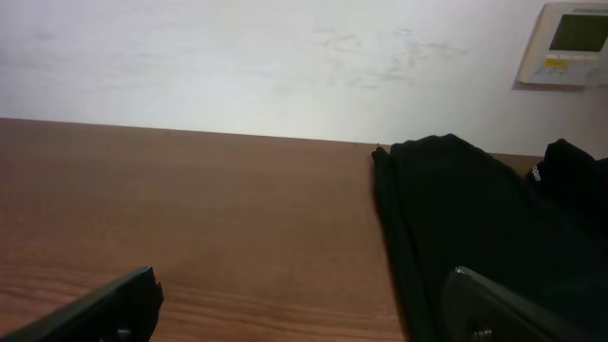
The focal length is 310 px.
Input: Give me the side offset to the black cloth located at (471, 218), measured from the fingertips. Answer in mm.
Output: right: 217 millimeters
Input: Please estimate how far the black cloth located at (471, 218) lies ahead of the gripper tips along its pointing axis. Answer in mm.
Output: approximately 261 millimeters
